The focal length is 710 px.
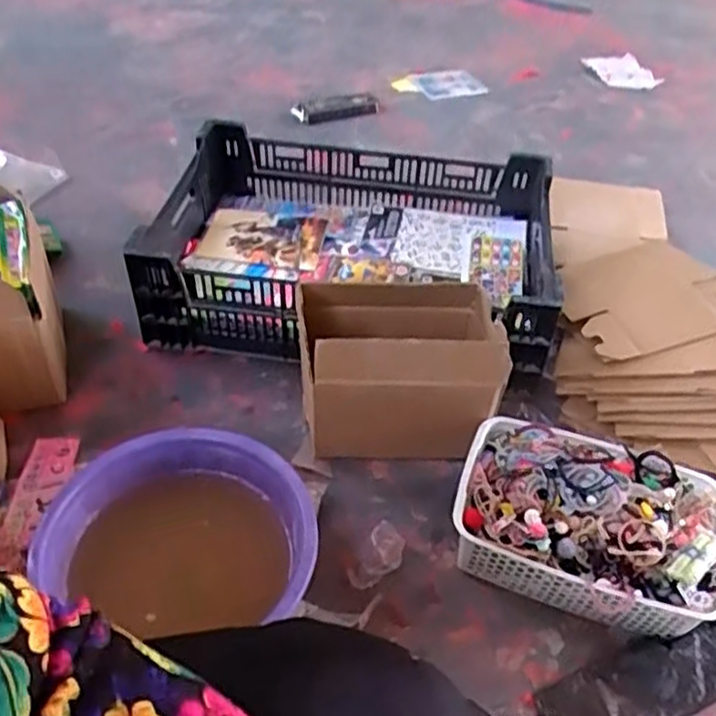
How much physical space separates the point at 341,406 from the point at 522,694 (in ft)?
1.24

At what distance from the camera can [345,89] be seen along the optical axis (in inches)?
70.55

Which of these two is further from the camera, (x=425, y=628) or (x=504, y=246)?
(x=504, y=246)

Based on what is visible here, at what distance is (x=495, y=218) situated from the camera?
1246 millimetres

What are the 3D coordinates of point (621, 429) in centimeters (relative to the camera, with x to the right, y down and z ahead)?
(35.6, 9.7, 96.0)

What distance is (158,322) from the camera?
106.9 centimetres

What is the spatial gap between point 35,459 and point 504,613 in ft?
2.09

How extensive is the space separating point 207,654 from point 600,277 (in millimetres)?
975

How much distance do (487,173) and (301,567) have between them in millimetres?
764

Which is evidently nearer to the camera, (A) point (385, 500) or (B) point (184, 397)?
(A) point (385, 500)

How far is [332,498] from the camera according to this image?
0.93 meters

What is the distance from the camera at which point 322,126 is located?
60.64 inches

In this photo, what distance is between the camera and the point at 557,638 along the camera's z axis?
80.0cm

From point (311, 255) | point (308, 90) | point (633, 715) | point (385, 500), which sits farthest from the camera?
point (308, 90)

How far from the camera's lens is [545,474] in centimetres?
79.7

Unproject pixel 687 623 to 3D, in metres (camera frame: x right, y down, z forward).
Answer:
(0.357, 0.288, 0.770)

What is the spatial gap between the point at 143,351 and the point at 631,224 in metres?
0.90

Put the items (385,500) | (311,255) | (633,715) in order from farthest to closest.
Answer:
(311,255)
(385,500)
(633,715)

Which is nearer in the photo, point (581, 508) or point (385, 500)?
point (581, 508)

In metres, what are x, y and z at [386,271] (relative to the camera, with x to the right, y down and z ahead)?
(0.047, -0.140, 1.151)

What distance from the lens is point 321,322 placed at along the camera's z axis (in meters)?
0.91

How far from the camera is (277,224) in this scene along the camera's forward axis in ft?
3.95

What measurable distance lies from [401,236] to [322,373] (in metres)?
0.44
